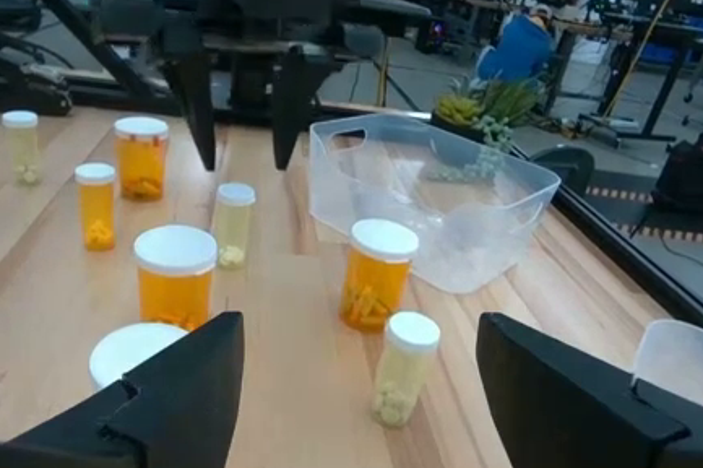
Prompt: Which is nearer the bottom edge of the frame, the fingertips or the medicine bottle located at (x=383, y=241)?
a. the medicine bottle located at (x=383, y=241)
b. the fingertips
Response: b

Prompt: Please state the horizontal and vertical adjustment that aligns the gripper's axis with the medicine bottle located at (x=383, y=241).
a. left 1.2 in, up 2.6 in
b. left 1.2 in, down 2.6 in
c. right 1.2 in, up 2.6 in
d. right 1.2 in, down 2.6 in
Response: d

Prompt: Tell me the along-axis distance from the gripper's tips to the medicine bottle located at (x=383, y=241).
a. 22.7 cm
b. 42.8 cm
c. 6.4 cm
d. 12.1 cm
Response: a

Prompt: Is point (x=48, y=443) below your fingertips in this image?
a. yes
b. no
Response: a

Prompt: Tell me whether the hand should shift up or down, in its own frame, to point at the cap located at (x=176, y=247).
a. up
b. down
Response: b

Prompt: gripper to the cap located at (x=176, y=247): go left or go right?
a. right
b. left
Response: b

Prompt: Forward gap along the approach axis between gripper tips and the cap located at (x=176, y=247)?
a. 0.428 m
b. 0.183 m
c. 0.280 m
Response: b

